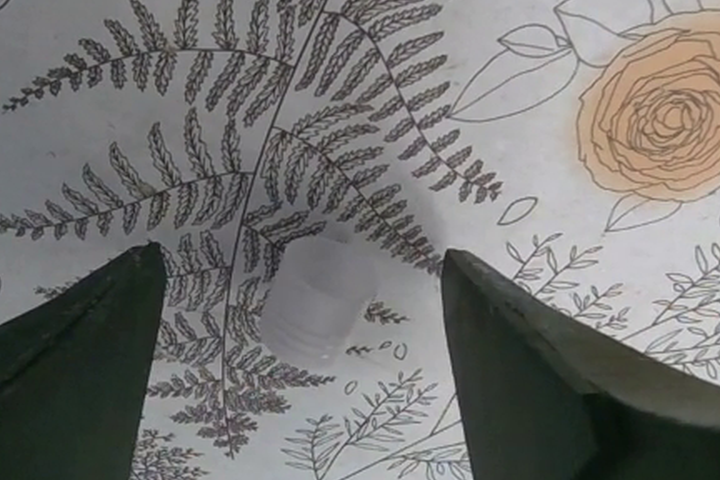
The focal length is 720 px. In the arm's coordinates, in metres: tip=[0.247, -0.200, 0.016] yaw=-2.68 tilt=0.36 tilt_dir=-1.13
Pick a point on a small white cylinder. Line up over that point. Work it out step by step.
Small white cylinder: at (327, 282)
Where the gripper would land: (298, 246)
Gap right in the image ≈ 0.007 m
Gap up in the image ≈ -0.010 m
Image right, in the arm's axes = (cos(yaw), sin(yaw)) = (cos(-2.68), sin(-2.68)) = (-0.895, -0.445)
Image up, in the arm's axes = (-sin(yaw), cos(yaw)) = (0.445, -0.895)
Move = gap right · image right + gap up · image up = 0.007 · (-0.895, -0.445) + (-0.010) · (0.445, -0.895) = (-0.011, 0.006) m
New position = tip + move = (0.247, -0.200) + (-0.011, 0.006) = (0.236, -0.194) m
Distance to move = √((-0.011)² + 0.006²) = 0.013 m
Already lined up (within 0.02 m)? 0.013 < 0.02, so yes
